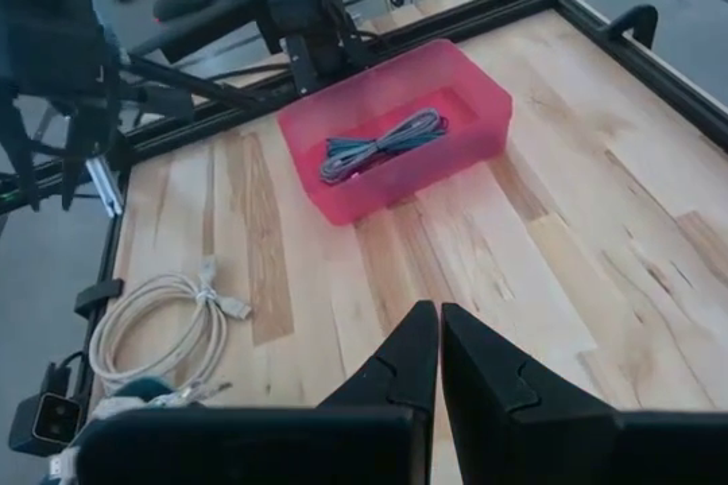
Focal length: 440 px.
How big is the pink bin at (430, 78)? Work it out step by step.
Physical size ≈ 27.2 cm
Edges: (298, 173), (496, 83)
Size in pixels = √((496 − 298)² + (173 − 83)²) = 217 px
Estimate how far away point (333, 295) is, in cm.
47.0
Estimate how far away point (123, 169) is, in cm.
69.5
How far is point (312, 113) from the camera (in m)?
0.599
